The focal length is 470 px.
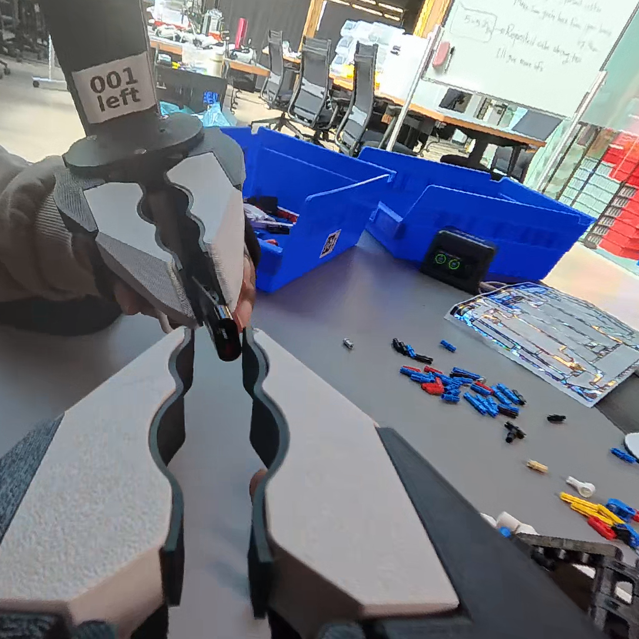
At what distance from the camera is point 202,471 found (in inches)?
9.99

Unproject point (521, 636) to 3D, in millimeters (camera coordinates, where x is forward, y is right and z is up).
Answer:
(62, 24, -40)

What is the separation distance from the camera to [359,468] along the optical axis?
0.280 feet

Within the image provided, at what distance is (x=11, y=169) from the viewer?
30.7cm

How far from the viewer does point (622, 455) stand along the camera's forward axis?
421mm

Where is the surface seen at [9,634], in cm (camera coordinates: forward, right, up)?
(4.8, -3.9, -3.9)

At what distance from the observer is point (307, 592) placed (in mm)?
66

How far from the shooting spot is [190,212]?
18.9cm

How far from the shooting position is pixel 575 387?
50.3 cm

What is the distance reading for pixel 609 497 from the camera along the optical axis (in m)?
0.370

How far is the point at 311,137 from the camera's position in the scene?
503.6cm
